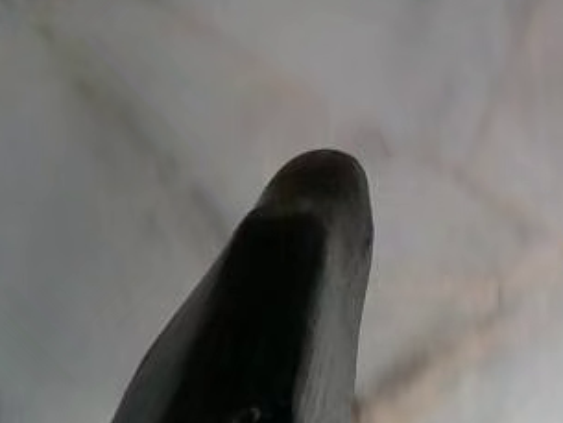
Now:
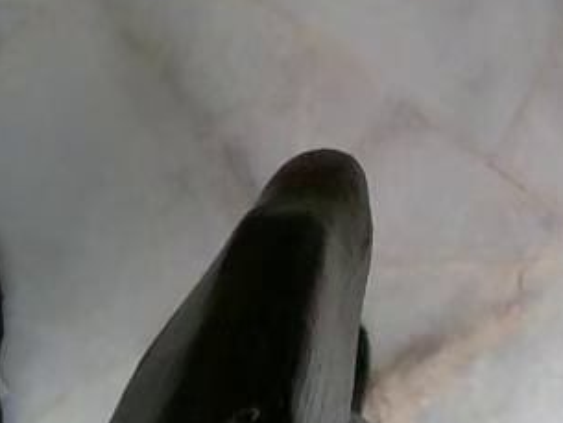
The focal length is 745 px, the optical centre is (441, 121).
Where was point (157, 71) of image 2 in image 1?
[115, 117]
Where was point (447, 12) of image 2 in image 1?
[401, 30]
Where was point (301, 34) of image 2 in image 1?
[257, 66]
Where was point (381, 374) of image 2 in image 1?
[367, 401]
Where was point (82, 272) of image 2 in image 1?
[54, 328]
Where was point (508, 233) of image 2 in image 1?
[482, 246]
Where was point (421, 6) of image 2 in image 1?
[375, 27]
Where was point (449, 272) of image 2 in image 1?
[426, 291]
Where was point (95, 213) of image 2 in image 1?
[63, 267]
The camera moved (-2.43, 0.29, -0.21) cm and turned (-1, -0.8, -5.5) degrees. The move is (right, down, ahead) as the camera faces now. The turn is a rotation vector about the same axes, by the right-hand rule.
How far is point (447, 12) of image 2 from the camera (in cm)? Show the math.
Same point in image 1: (401, 30)
Lens distortion: small
Without the rotation = (401, 30) rotated by (1, 0.8, 5.5) degrees = (421, 14)
Parallax in x = 421 - 447 = -26 px
Pixels from centre = 421 - 441 = -20 px
Depth = (focal length * move right - pixels from centre * move ahead) / parallax = (745 * (-2.43) - (-20) * (-0.21)) / (-26) = (-1810.35 - 4.2) / (-26) = -1814.55 / (-26) = 69.8 cm
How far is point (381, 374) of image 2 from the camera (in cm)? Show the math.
Same point in image 1: (367, 401)
Lens distortion: small
Without the rotation = (367, 401) rotated by (1, 0.8, 5.5) degrees = (352, 378)
Parallax in x = 352 - 381 = -29 px
Pixels from centre = 352 - 441 = -89 px
Depth = (focal length * move right - pixels from centre * move ahead) / parallax = (745 * (-2.43) - (-89) * (-0.21)) / (-29) = (-1810.35 - 18.69) / (-29) = -1829.04 / (-29) = 63.1 cm
